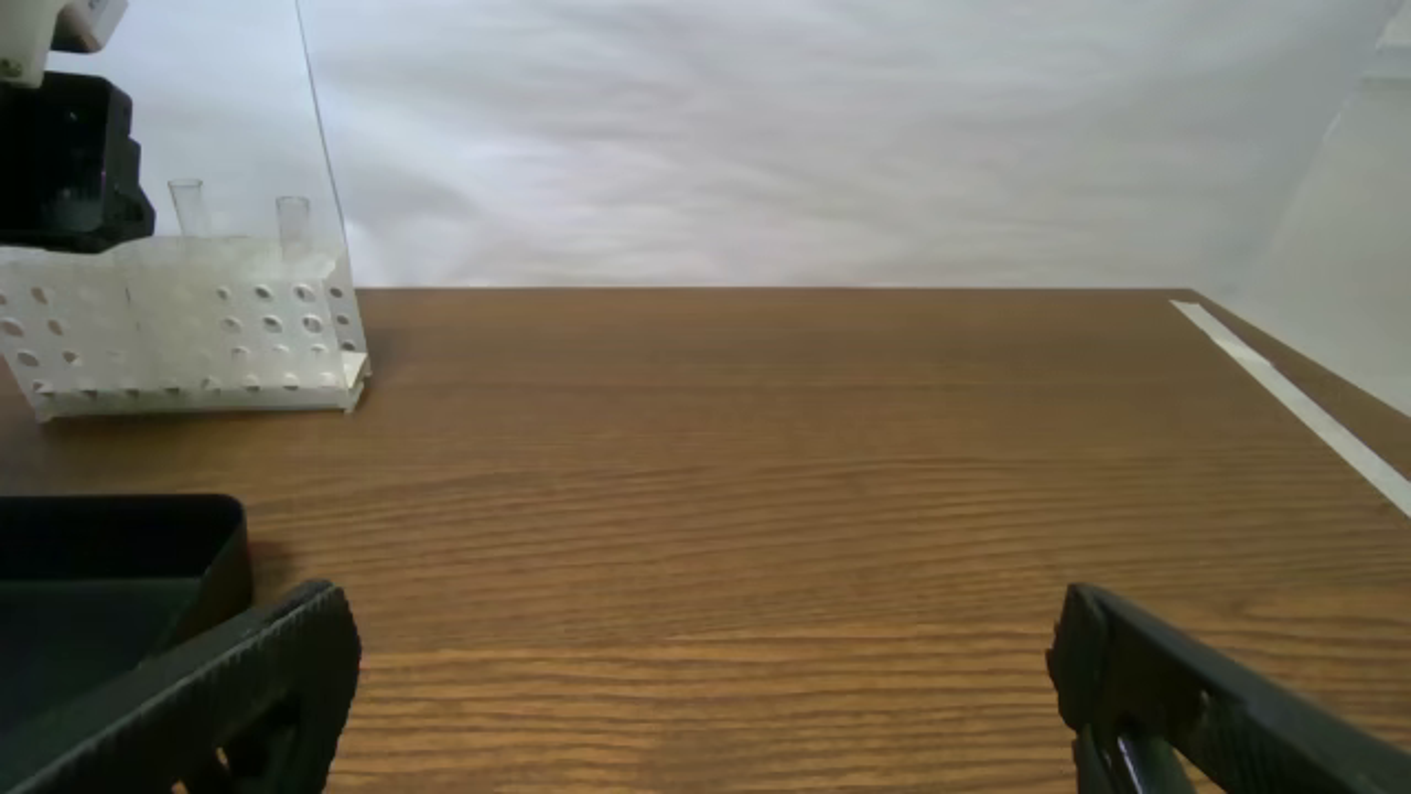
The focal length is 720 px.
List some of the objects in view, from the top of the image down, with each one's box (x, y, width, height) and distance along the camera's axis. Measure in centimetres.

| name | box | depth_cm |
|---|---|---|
| clear test tube | [168, 179, 41, 59] | 54.5 |
| white test tube rack | [0, 181, 370, 240] | 40.9 |
| black plastic bin | [0, 494, 251, 243] | 31.2 |

